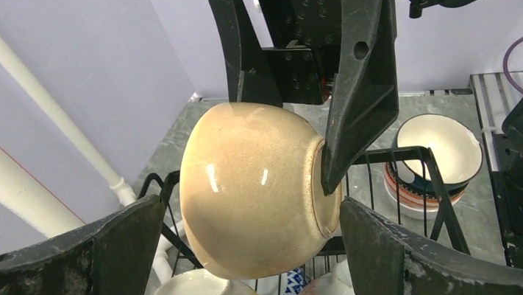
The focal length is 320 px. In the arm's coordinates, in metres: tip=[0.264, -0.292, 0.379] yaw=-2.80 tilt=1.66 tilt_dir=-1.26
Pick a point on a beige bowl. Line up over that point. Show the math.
Beige bowl: at (260, 214)
Spot straight below the gripper: (258, 216)
Gap right in the image ≈ 0.001 m
Gap up in the image ≈ 0.001 m
Image right, in the arm's axes = (cos(yaw), sin(yaw)) = (cos(-2.80), sin(-2.80)) = (-0.942, -0.335)
Image up, in the arm's axes = (-sin(yaw), cos(yaw)) = (0.335, -0.942)
Move = gap right × image right + gap up × image up = 0.001 × (-0.942, -0.335) + 0.001 × (0.335, -0.942) = (-0.001, -0.001) m
New position = tip + move = (0.264, -0.292) + (-0.001, -0.001) = (0.263, -0.293) m
Length of the move = √((-0.001)² + (-0.001)²) = 0.001 m
Lined up already (within 0.02 m)? 0.001 < 0.02, so yes
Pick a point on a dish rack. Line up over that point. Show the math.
Dish rack: at (332, 254)
Spot straight below the gripper: (258, 216)
Gap right in the image ≈ 0.017 m
Gap up in the image ≈ 0.152 m, ignoring height (the point only appears below the landing spot because of the viewpoint)
Image right, in the arm's axes = (cos(yaw), sin(yaw)) = (cos(-2.80), sin(-2.80)) = (-0.942, -0.335)
Image up, in the arm's axes = (-sin(yaw), cos(yaw)) = (0.335, -0.942)
Move = gap right × image right + gap up × image up = 0.017 × (-0.942, -0.335) + 0.152 × (0.335, -0.942) = (0.035, -0.149) m
New position = tip + move = (0.264, -0.292) + (0.035, -0.149) = (0.299, -0.441) m
Length of the move = √(0.035² + (-0.149)²) = 0.153 m
Lined up already (within 0.02 m)? 0.153 ≥ 0.02, so no
